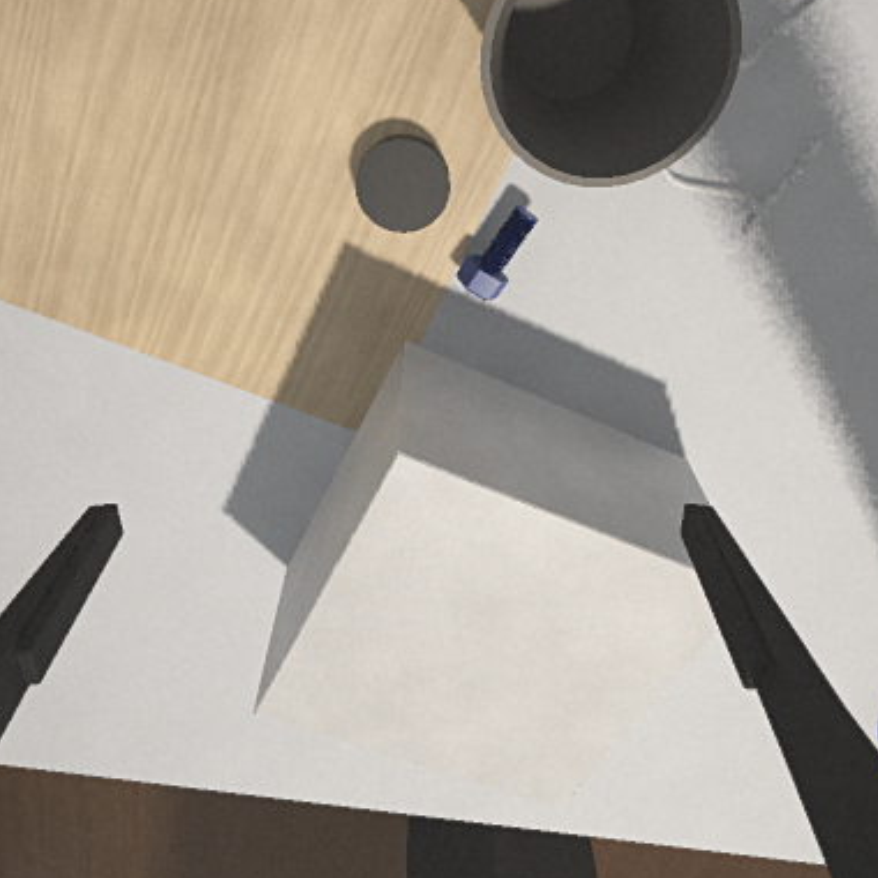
1. How much reach is still needed along the approach axis to get level with the cap?
20.5 centimetres
2. How big is the gap between the gripper tips and the box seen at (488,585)?
18.9 centimetres
3. Compute the distance between the fingertips and the bolt.
20.7 centimetres
4. left shift needed to align gripper with the cup?
no
